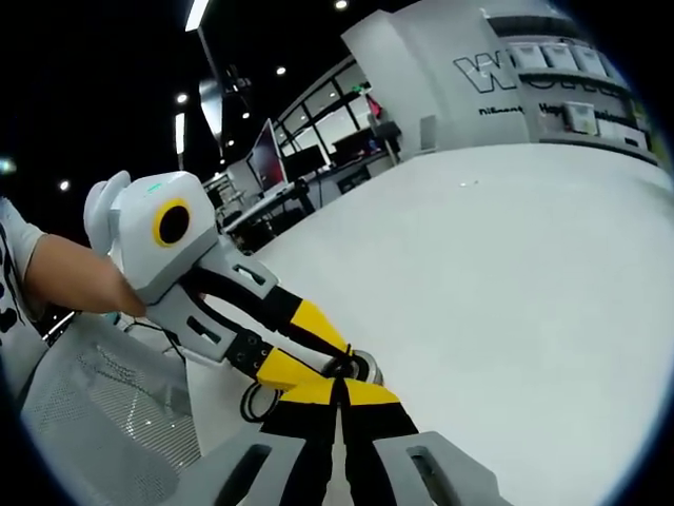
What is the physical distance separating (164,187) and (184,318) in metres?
0.080

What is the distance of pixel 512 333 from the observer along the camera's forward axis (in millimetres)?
116

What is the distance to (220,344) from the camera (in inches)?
4.38

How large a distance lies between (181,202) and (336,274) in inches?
8.54

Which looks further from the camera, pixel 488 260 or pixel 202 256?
pixel 488 260

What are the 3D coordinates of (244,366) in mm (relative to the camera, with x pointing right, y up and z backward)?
(-53, -56, -109)

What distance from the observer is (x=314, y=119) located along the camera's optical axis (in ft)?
11.548

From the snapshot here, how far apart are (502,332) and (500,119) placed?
2.107 m

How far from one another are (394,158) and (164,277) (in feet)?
8.269

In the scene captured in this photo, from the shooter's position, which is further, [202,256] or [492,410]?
[202,256]

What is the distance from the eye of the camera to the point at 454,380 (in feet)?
0.373

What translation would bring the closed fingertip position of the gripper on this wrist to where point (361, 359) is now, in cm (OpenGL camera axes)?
(1.0, 0.1, -1.1)

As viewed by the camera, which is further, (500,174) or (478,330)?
(500,174)

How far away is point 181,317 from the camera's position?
11.2cm

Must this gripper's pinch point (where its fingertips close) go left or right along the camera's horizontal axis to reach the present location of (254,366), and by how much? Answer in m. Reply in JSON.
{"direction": "left", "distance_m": 0.052}

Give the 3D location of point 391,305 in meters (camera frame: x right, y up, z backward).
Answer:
(0.048, -0.035, -0.201)

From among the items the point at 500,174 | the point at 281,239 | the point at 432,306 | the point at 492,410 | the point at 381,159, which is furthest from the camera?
the point at 381,159

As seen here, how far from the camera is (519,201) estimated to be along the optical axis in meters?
0.250

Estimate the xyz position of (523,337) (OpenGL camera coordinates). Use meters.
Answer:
(0.126, -0.048, -0.108)

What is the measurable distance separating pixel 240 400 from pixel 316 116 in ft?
14.469

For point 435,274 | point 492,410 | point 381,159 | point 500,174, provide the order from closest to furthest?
point 492,410
point 435,274
point 500,174
point 381,159

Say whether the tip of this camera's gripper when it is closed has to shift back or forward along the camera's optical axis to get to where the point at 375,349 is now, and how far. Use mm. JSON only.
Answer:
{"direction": "forward", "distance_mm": 39}

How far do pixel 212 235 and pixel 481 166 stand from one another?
638mm

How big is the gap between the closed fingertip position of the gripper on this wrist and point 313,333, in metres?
0.031

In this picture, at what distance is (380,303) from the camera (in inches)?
8.24

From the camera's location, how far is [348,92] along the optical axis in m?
2.767

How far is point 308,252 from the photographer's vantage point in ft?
1.348
